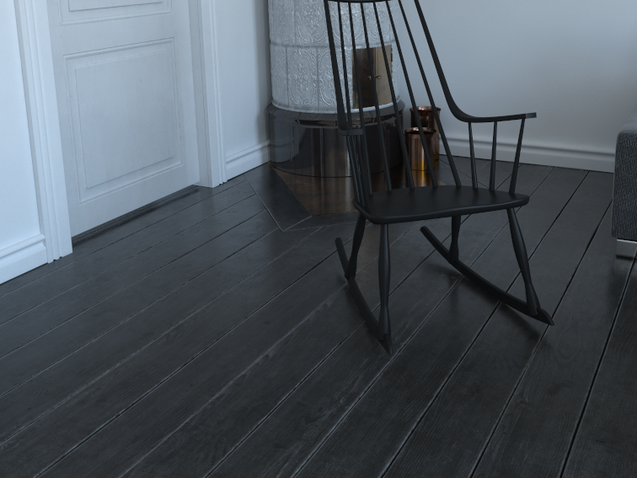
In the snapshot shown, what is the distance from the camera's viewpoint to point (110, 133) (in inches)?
125

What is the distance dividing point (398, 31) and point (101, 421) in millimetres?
2879

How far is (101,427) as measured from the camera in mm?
1942

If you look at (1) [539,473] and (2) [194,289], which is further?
(2) [194,289]

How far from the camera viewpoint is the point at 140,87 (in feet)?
10.8

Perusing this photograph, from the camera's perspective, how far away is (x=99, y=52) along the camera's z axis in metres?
3.03

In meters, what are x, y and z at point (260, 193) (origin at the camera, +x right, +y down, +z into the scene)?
(-0.28, -0.22, 3.65)

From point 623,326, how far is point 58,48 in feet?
7.39

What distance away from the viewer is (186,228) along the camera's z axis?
323 centimetres

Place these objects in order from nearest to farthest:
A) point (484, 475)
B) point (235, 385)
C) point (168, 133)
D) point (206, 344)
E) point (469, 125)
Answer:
point (484, 475) < point (235, 385) < point (206, 344) < point (469, 125) < point (168, 133)

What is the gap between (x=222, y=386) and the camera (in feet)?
6.87

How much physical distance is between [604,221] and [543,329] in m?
1.04

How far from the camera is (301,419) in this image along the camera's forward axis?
1946 millimetres

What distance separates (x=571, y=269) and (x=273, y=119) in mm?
1853

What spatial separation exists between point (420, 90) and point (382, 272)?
7.31 ft

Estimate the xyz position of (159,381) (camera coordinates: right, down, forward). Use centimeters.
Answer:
(-44, 38, 212)

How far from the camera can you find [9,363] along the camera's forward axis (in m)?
2.23

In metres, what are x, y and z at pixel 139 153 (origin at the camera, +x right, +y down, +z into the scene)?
(-0.81, -0.39, 3.36)

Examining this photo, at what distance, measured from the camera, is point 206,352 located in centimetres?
226

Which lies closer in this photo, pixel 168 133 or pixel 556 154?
pixel 168 133

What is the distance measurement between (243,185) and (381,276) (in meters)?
1.72

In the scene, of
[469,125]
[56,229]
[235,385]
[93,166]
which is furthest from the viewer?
[93,166]

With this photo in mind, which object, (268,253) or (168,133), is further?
(168,133)
